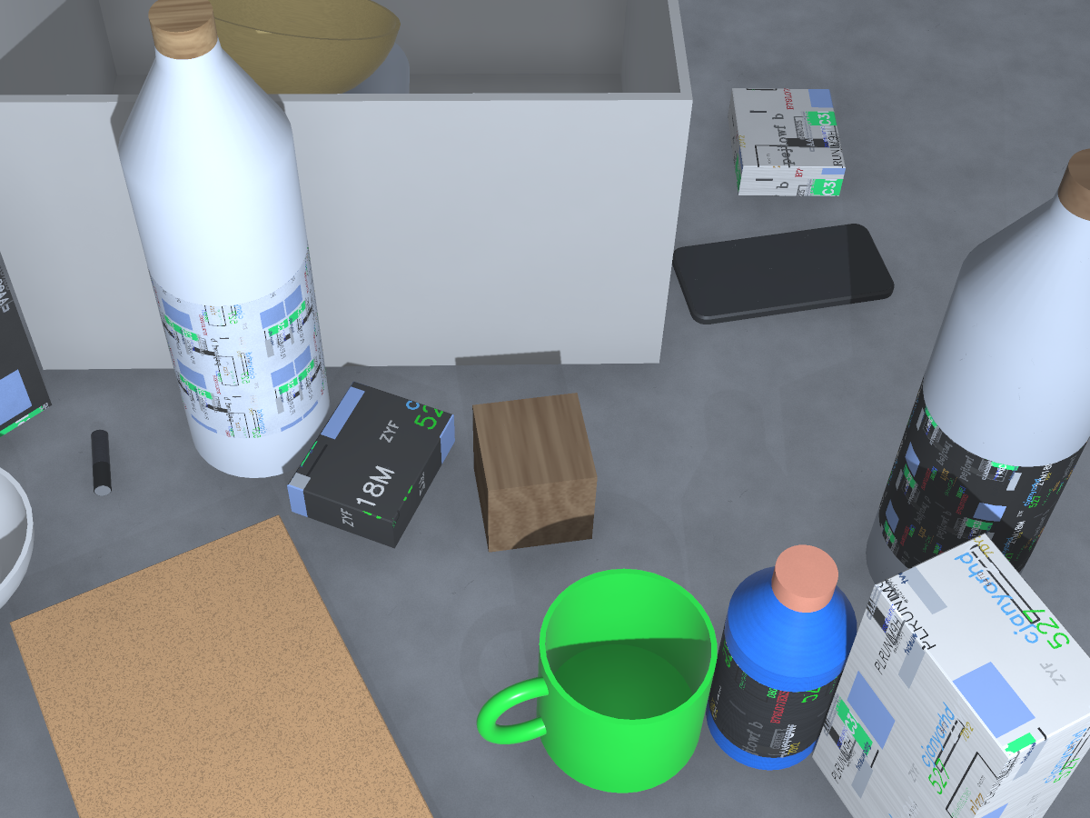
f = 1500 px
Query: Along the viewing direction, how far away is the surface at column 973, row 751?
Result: Around 65.2cm.
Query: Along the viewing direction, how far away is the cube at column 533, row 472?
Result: Around 85.4cm.
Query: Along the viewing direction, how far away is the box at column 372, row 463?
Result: Around 89.7cm.
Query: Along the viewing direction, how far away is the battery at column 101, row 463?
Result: Around 91.5cm.
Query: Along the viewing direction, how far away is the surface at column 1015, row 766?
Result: Around 64.3cm.
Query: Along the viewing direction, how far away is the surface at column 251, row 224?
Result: Around 76.6cm.
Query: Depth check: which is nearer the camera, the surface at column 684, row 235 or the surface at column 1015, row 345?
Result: The closer one is the surface at column 1015, row 345.
